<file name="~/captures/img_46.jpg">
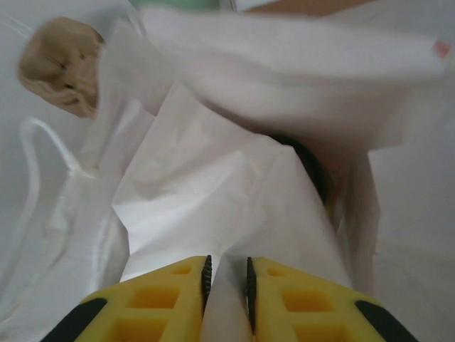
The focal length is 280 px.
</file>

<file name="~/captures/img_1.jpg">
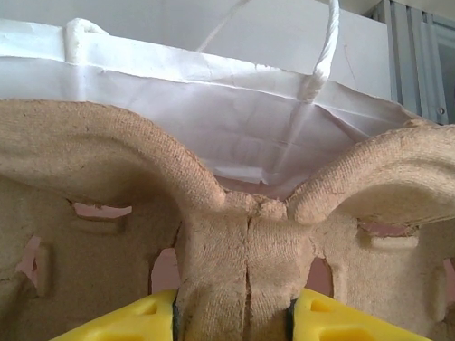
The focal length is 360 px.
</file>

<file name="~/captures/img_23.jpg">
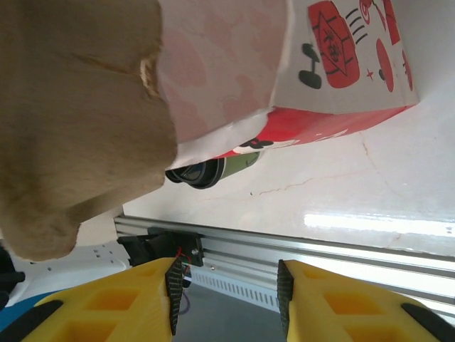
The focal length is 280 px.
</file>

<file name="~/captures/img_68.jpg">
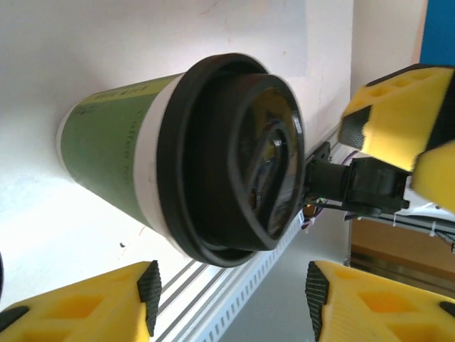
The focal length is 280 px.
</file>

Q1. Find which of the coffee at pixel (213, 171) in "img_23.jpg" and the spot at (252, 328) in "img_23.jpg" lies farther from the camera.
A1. the spot at (252, 328) in "img_23.jpg"

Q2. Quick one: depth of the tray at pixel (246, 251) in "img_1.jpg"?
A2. roughly 78 millimeters

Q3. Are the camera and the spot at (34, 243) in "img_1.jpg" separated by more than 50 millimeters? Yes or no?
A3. yes

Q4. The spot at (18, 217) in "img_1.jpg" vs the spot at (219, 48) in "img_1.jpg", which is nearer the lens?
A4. the spot at (18, 217) in "img_1.jpg"

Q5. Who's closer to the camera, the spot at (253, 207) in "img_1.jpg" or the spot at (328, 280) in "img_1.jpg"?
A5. the spot at (253, 207) in "img_1.jpg"

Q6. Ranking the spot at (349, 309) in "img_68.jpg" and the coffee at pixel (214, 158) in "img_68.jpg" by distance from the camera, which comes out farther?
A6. the coffee at pixel (214, 158) in "img_68.jpg"

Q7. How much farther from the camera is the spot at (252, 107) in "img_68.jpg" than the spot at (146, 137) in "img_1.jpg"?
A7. 28 millimeters

